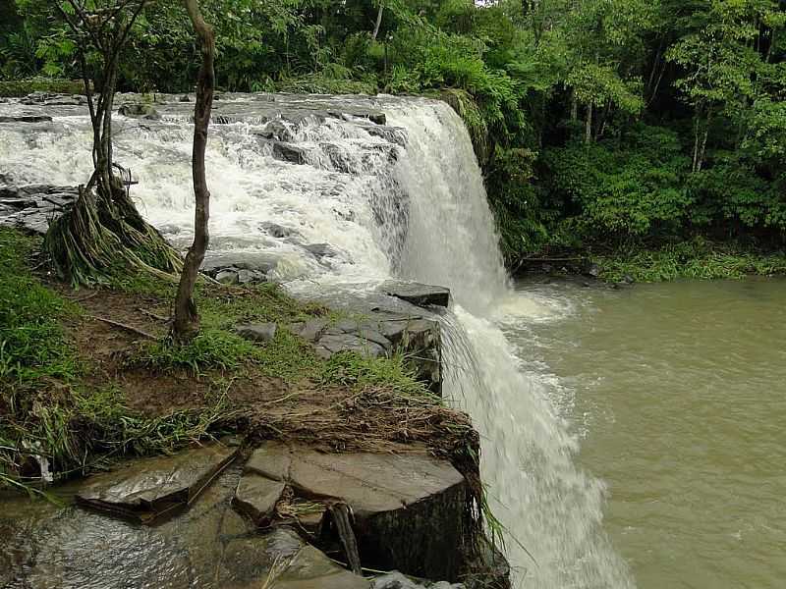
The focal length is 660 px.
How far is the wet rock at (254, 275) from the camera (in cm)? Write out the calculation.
Endpoints: (237, 276), (267, 276)
True span ≈ 22.9 cm
Span in the image = 267 - 237 = 30 px
Depth = focal length · true span / span in the image = 660 · 22.9 / 30 = 503.8 cm
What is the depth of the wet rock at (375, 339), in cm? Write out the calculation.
Endpoints: (358, 330), (392, 347)
True span ≈ 22.9 cm
Span in the image = √((392 - 358)² + (347 - 330)²) = 38 px
Depth = focal length · true span / span in the image = 660 · 22.9 / 38 = 397.7 cm
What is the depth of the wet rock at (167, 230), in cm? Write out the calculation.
Endpoints: (158, 229), (180, 229)
True span ≈ 21.8 cm
Span in the image = 180 - 158 = 22 px
Depth = focal length · true span / span in the image = 660 · 21.8 / 22 = 654.0 cm
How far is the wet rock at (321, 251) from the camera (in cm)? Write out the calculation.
Endpoints: (305, 250), (335, 250)
True span ≈ 27.0 cm
Span in the image = 335 - 305 = 30 px
Depth = focal length · true span / span in the image = 660 · 27.0 / 30 = 594.0 cm
